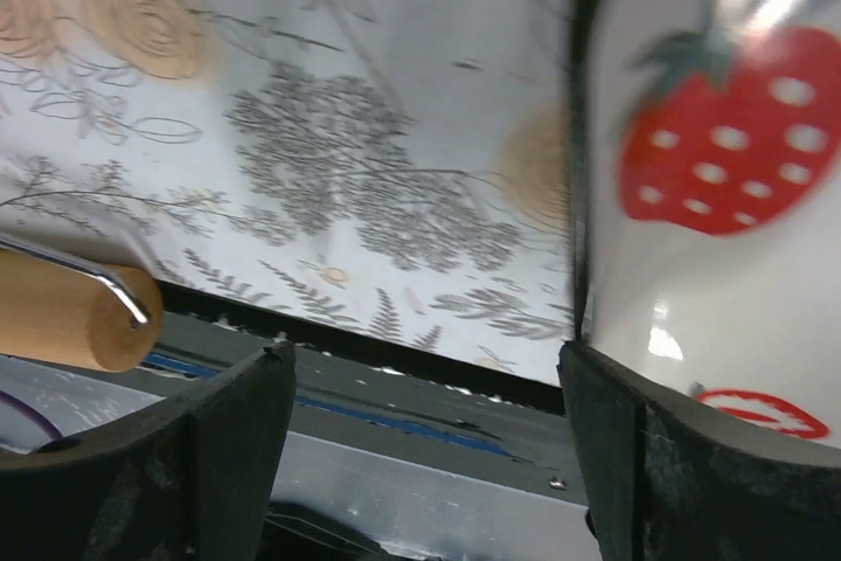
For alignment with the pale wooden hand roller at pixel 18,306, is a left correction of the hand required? yes
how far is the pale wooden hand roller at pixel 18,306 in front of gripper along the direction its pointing 27 mm
